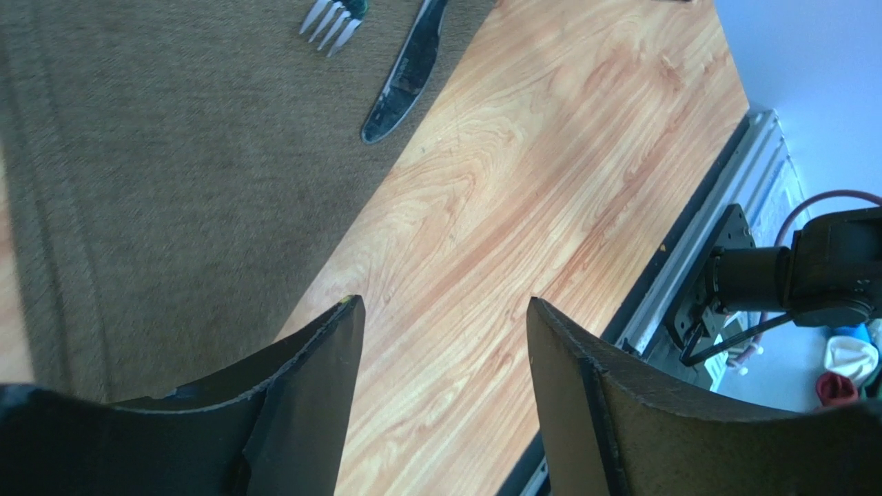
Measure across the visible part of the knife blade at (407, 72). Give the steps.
Real size: about 2.2 cm
Endpoints: (393, 65), (426, 81)
Size in pixels = sqrt((426 - 393)^2 + (81 - 65)^2) = 37 px
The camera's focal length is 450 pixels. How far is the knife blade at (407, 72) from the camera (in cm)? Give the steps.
Distance = focal length * real size / size in pixels = 450 * 2.2 / 37 = 26.8 cm
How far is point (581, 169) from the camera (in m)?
0.353
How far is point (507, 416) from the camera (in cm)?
29.1
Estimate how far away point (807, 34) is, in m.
0.521
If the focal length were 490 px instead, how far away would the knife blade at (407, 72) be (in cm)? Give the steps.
Distance = focal length * real size / size in pixels = 490 * 2.2 / 37 = 29.1 cm
